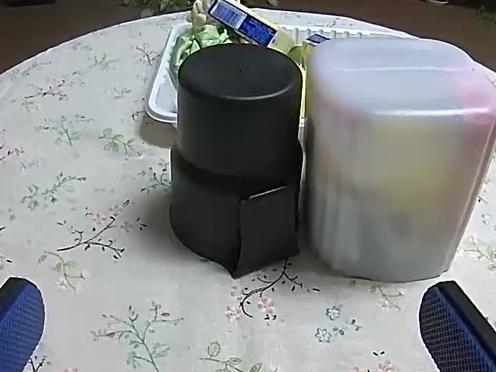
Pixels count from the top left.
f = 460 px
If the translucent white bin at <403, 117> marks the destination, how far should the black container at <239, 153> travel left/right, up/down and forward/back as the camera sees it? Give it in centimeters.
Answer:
Right by 7.7 cm, up by 1.7 cm, back by 3.3 cm.
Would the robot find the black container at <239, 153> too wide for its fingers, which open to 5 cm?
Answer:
Yes.
